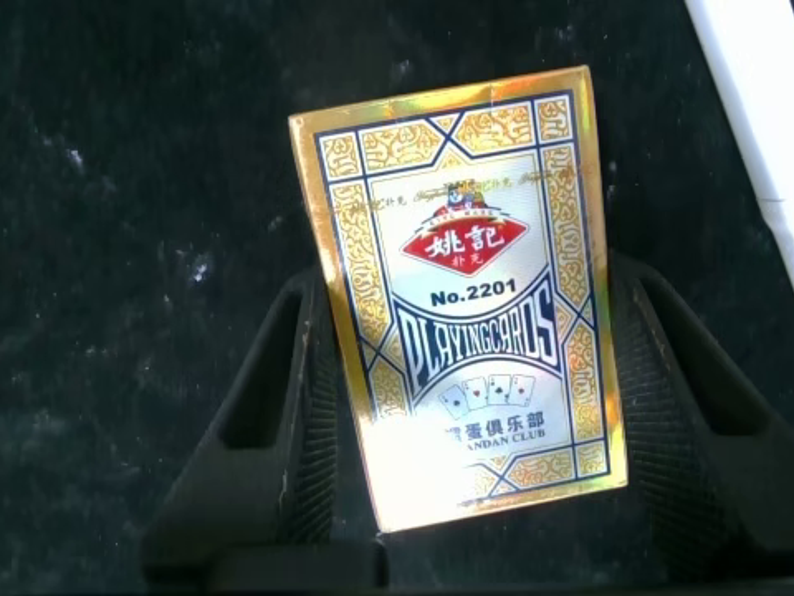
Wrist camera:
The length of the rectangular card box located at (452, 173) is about 91 mm.
